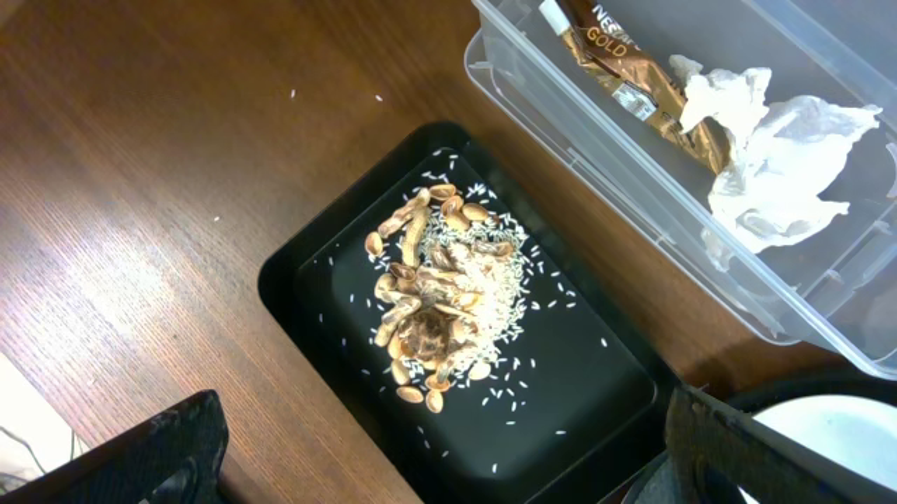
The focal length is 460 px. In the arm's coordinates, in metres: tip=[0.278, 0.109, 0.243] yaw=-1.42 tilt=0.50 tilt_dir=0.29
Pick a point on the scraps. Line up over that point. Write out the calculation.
Scraps: at (442, 286)
Where the gripper would land: (474, 311)
Offset right in the image: about -0.024 m
Offset up in the image: about 0.019 m
Image right, in the arm's axes = (cos(yaw), sin(yaw)) = (cos(-1.42), sin(-1.42)) = (0.150, -0.989)
Image up, in the arm's axes = (-sin(yaw), cos(yaw)) = (0.989, 0.150)
Move = offset right * image right + offset up * image up = -0.024 * (0.150, -0.989) + 0.019 * (0.989, 0.150) = (0.015, 0.027) m
Goal = tip + move = (0.278, 0.109) + (0.015, 0.027) = (0.293, 0.136) m
Length of the move = sqrt(0.015^2 + 0.027^2) = 0.031 m
Lined up already (within 0.02 m)? 0.031 >= 0.02, so no
